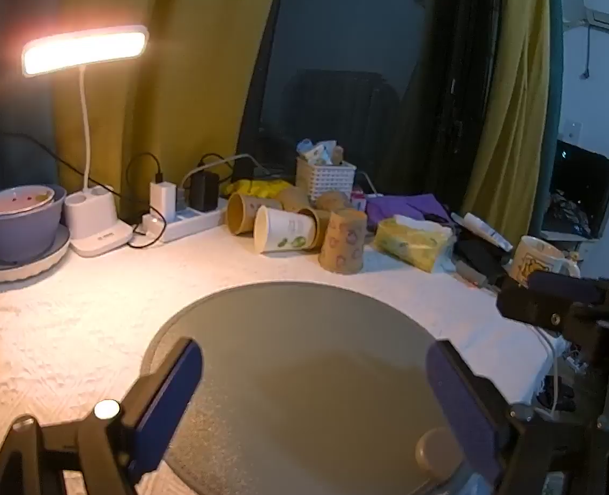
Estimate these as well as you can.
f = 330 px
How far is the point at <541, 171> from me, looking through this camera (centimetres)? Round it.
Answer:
99
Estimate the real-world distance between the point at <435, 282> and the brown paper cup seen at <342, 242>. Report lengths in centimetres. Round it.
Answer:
17
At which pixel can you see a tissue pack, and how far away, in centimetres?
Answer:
<413, 241>, 53 cm
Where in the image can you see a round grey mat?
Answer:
<303, 394>
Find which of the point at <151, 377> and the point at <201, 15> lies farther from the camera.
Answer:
point at <201, 15>
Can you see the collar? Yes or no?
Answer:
no
